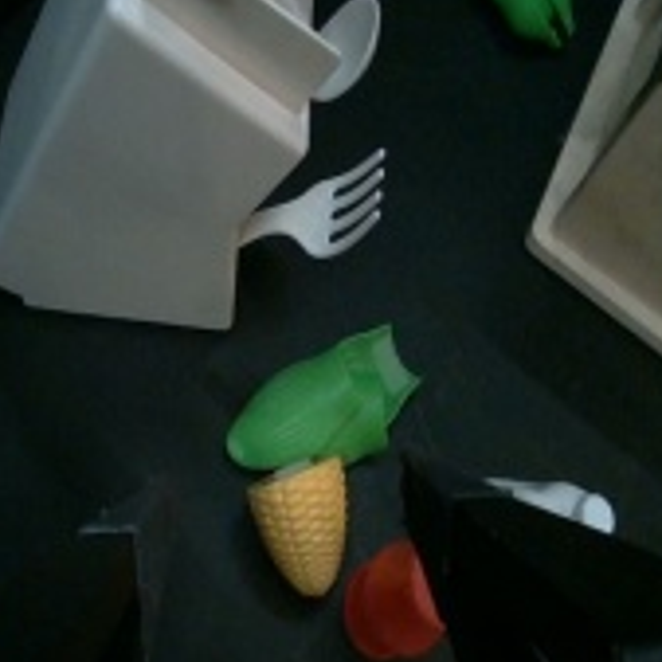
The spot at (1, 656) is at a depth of 7.3 cm.
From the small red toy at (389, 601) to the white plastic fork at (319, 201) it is 10.3 cm.
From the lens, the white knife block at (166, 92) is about 16.6 cm away.
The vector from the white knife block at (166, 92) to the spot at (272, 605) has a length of 15.2 cm.
